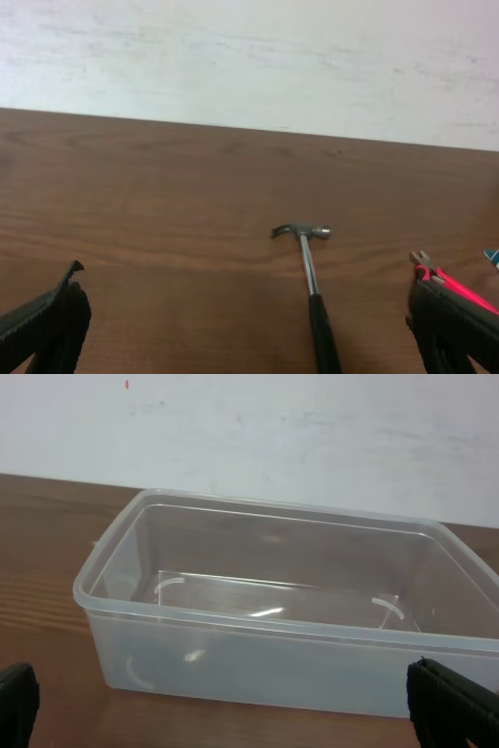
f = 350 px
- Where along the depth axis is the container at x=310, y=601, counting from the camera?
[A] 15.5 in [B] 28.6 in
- A
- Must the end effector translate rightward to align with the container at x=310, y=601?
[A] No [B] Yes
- B
